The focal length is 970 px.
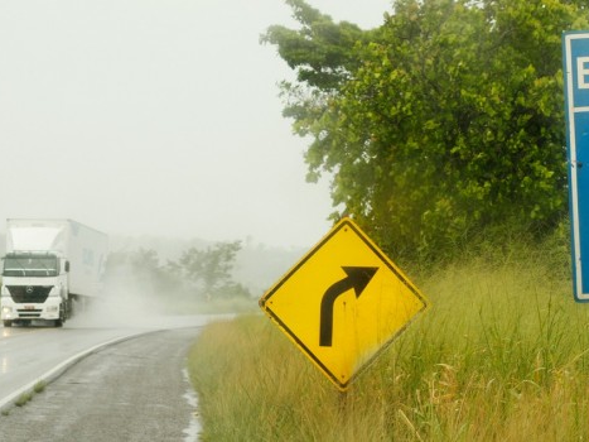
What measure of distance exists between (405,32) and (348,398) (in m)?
15.9

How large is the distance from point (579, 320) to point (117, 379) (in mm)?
9394

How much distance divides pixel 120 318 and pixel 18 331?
74.4 ft

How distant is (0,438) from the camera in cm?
930

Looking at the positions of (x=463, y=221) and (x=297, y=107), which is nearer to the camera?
(x=463, y=221)

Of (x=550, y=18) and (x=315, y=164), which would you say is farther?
(x=315, y=164)

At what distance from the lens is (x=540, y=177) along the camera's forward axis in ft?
65.9

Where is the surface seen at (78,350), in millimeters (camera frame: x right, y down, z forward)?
(-4806, 2881, 21582)

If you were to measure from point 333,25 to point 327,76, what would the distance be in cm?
158

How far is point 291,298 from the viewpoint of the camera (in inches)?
287

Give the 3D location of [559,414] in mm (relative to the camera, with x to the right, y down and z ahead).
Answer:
(1435, 1049, 5228)

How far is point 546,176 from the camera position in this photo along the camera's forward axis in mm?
19651

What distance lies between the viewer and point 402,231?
70.7ft

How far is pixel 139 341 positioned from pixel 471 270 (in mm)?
16349

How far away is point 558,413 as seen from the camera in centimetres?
527

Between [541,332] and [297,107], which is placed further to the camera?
[297,107]

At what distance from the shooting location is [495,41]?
859 inches

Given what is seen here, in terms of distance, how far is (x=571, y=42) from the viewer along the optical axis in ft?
13.1

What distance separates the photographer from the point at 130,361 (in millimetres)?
19086

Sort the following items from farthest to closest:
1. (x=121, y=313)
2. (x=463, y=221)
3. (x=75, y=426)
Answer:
(x=121, y=313), (x=463, y=221), (x=75, y=426)

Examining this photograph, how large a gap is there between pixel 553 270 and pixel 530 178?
903cm

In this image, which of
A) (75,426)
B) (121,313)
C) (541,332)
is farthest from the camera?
(121,313)

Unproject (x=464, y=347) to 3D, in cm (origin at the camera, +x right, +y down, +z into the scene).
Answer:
(136, 101, 769)
